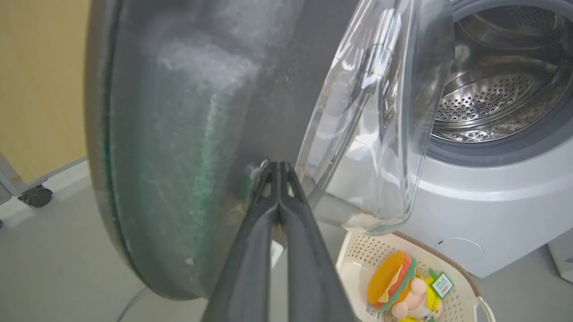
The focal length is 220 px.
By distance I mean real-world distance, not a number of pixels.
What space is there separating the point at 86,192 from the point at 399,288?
91.3 centimetres

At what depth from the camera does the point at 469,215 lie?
1.662 feet

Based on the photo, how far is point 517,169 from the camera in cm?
42.5

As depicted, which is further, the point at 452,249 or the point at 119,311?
the point at 452,249

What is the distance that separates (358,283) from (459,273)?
0.231 m

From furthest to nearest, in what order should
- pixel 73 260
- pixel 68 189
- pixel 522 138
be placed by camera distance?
pixel 68 189 → pixel 73 260 → pixel 522 138

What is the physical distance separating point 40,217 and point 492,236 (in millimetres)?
1205

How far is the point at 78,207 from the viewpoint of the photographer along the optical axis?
626 mm

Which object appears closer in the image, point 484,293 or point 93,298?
point 93,298

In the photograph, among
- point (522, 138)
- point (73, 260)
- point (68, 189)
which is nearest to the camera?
point (522, 138)

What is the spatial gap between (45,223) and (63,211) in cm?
4.9

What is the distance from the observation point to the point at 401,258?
500 mm

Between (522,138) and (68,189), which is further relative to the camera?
(68,189)

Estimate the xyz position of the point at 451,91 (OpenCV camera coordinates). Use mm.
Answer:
(534, -200, 671)

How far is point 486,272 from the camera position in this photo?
0.567 metres

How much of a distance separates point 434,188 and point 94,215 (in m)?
0.924

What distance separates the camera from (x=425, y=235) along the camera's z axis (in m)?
0.601

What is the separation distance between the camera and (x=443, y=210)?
535 millimetres

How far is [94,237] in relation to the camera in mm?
563

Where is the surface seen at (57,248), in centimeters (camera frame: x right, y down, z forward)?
(-57.6, 24.0, 52.8)

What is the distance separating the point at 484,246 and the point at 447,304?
0.185m

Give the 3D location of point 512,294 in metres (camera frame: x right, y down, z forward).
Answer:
(0.677, 0.410, 0.587)

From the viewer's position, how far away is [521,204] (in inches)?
17.10
